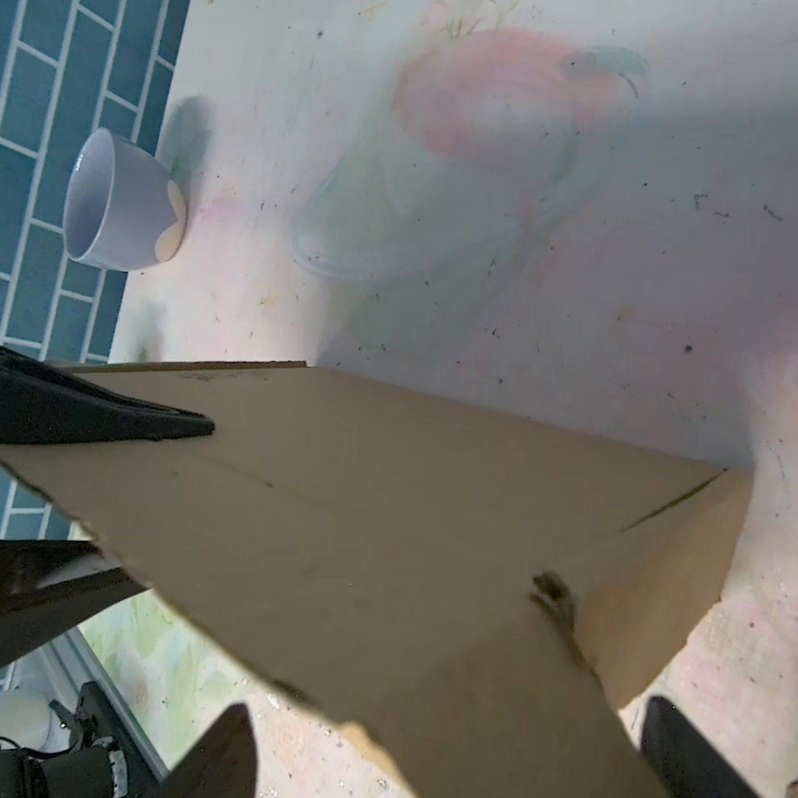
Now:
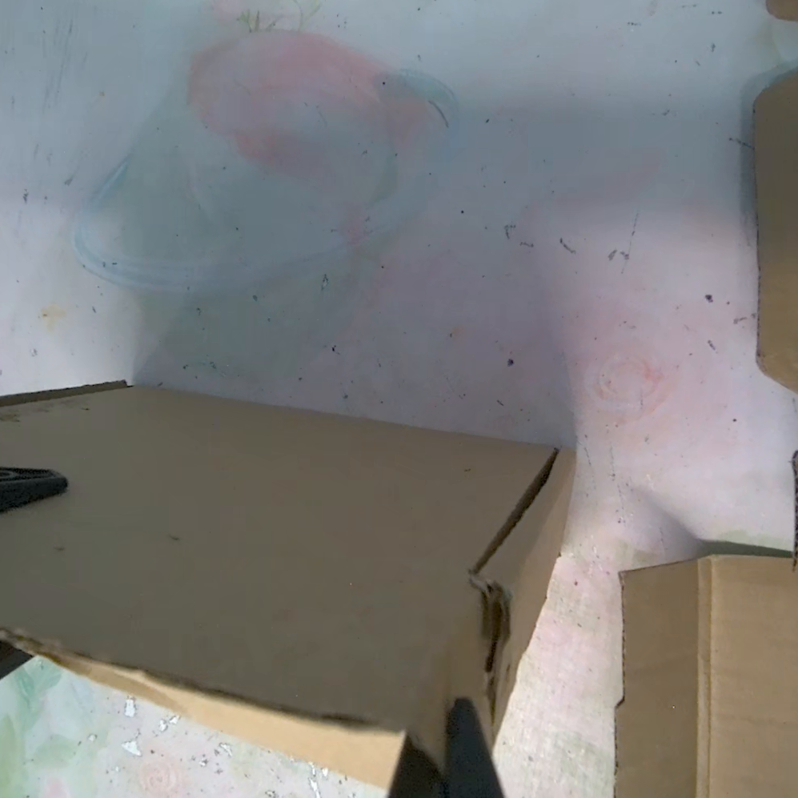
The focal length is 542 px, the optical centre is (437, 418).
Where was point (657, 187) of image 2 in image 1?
out of view
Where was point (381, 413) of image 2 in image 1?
[534, 400]
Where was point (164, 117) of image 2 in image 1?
[370, 126]
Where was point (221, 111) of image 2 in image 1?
[417, 114]
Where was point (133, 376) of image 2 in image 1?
[316, 357]
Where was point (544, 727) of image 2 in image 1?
out of view
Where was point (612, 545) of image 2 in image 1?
out of view
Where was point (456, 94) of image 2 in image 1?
[650, 61]
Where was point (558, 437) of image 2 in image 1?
[740, 445]
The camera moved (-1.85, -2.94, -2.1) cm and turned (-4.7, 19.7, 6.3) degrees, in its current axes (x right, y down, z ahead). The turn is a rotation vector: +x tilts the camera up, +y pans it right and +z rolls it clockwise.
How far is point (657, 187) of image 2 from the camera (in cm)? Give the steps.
Match in image 1: out of view, so can't triangulate
Depth ≈ 25.7 cm
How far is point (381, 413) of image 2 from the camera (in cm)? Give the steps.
Match in image 1: (534, 400)
Lens distortion: small
With the camera's turn undone = (534, 400) rotated by (4.7, -19.7, -6.3) degrees = (341, 355)
Disparity in y = 355 - 413 = -58 px
Pixels from centre = 355 - 418 = -63 px
Depth = (focal length · move down - pixels from centre · move ahead) / disparity = (542 · (-2.94) - (-63) · (-2.1)) / (-58) = (-1593.48 - 132.3) / (-58) = -1725.78 / (-58) = 29.8 cm
